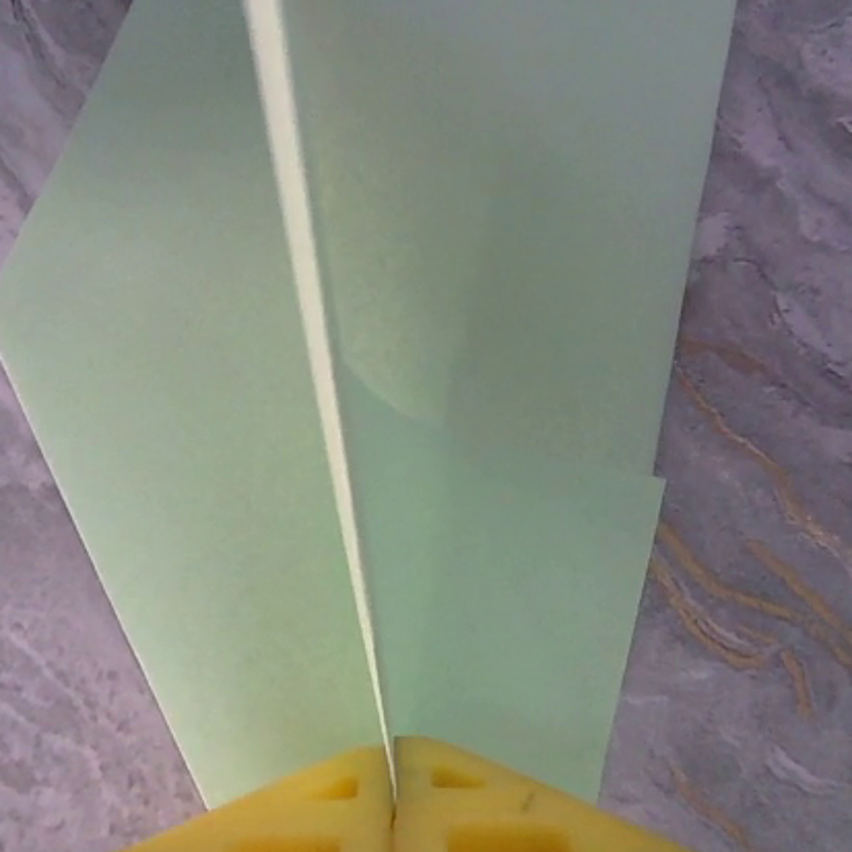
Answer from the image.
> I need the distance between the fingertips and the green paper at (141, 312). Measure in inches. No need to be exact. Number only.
3
